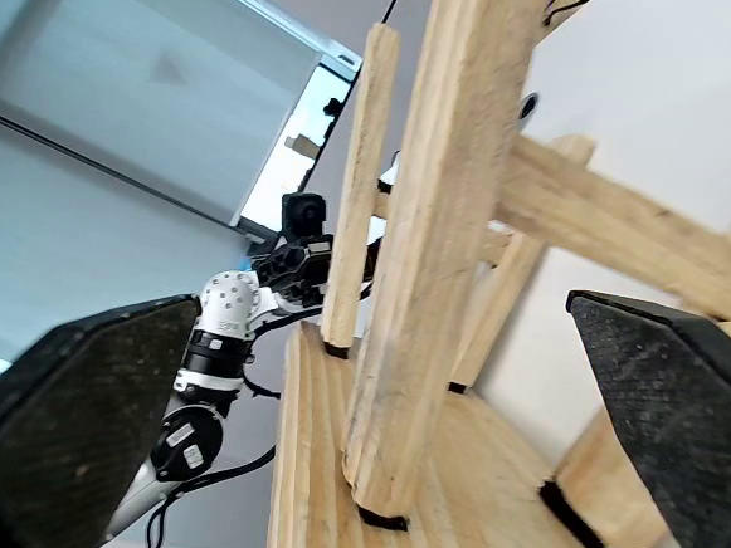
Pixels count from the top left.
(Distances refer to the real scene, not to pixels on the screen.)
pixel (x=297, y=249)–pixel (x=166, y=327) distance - 26.8 cm
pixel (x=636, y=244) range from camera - 11.4 cm
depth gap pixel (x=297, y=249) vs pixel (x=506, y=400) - 9.9 cm
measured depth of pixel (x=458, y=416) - 21.4 cm
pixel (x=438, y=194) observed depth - 8.8 cm
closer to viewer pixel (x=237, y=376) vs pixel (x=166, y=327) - Pixel (x=166, y=327)
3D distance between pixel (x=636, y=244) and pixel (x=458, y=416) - 13.8 cm
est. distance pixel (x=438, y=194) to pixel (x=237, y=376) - 37.3 cm
